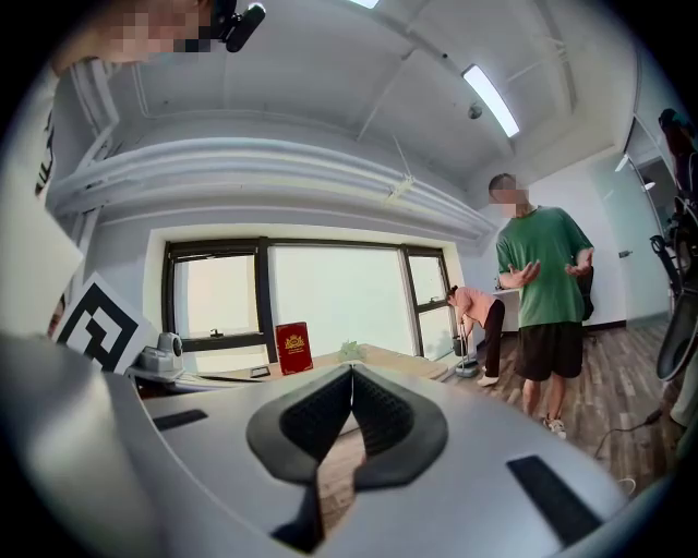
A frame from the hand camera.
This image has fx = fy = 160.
| the red cover located at 292,348 camera distance | 0.8 m. |
| the point at 456,263 camera distance | 2.3 m. |
| the point at 239,325 camera distance | 1.2 m. |
| the point at 441,173 camera distance | 2.5 m. |
